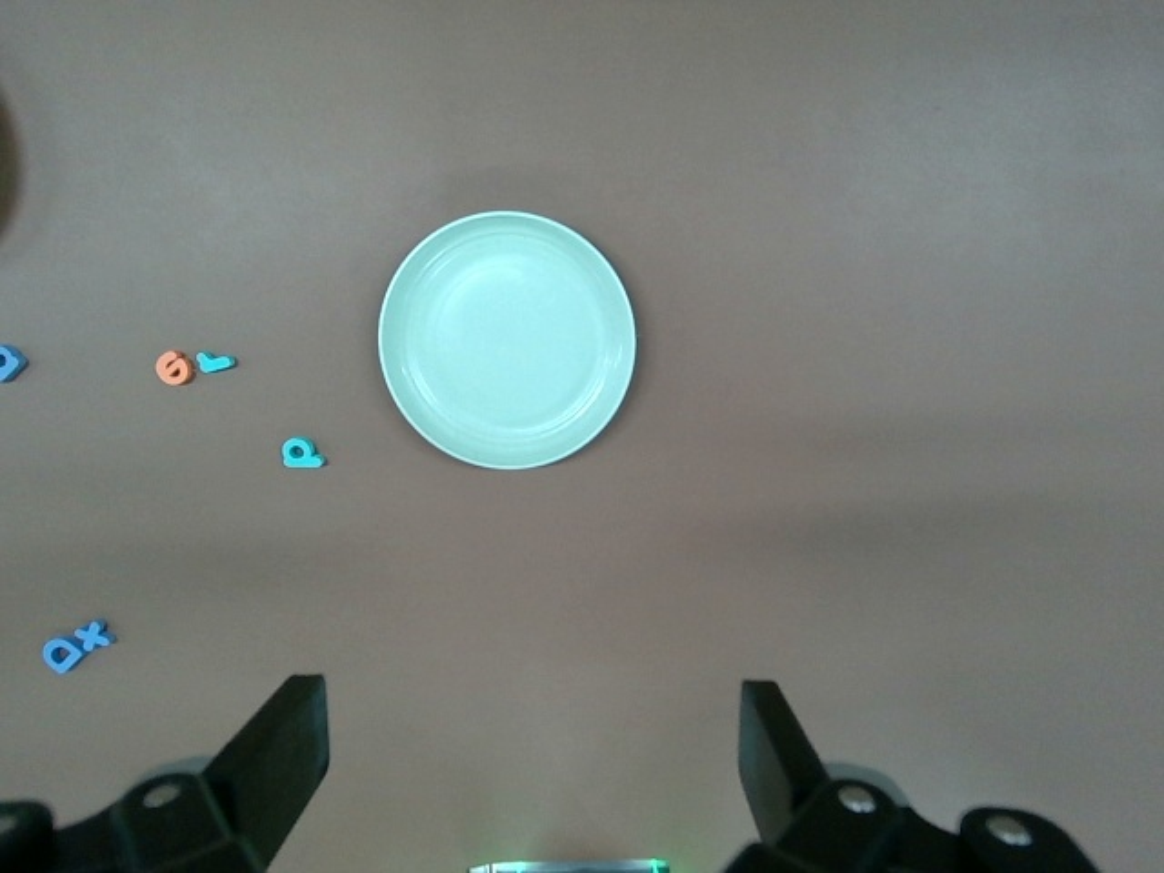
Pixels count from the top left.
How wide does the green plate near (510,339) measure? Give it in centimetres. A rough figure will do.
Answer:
About 20 cm.
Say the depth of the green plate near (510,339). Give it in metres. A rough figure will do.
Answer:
About 0.56 m.
